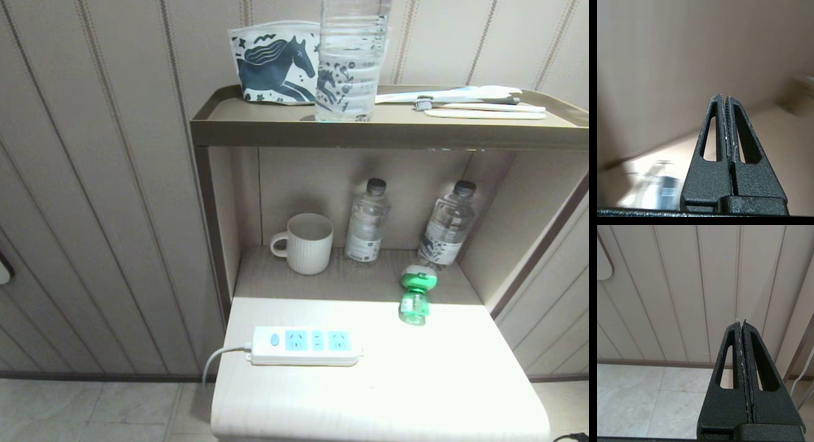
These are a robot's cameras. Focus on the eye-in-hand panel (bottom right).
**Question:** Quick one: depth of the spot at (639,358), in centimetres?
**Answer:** 98.3

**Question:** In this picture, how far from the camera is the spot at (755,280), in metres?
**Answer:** 0.610

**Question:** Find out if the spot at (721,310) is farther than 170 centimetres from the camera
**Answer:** no

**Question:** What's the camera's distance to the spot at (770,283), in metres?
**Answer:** 0.610

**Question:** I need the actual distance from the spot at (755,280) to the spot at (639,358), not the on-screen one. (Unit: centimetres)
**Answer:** 67.7

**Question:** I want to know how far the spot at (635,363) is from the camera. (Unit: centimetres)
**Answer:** 100.1

